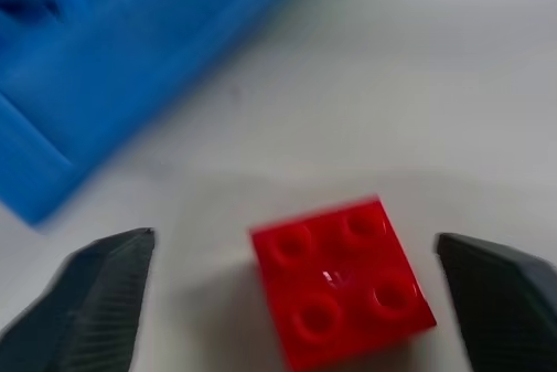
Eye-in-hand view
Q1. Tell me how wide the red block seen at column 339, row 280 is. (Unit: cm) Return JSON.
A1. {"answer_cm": 3.3}

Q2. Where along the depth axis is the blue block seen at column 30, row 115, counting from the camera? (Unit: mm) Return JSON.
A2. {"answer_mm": 112}

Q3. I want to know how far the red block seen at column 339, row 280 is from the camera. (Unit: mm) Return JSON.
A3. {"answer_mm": 98}

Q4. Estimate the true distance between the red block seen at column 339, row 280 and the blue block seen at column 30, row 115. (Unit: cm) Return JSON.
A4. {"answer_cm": 8.9}

